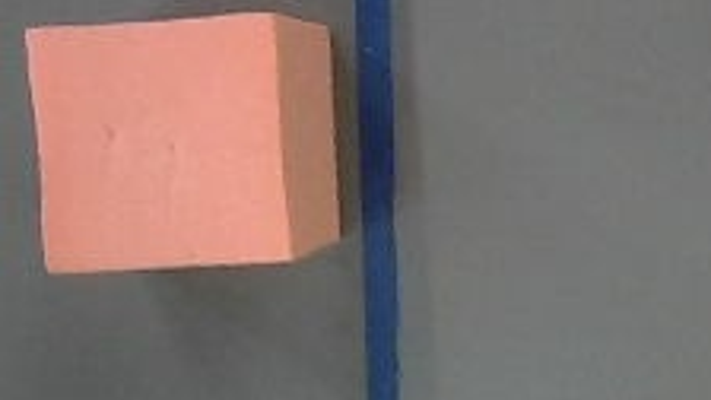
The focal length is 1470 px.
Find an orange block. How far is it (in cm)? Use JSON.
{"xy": [182, 131], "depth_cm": 34.7}
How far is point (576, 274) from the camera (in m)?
0.405
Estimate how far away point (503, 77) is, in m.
0.400
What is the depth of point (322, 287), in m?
0.411
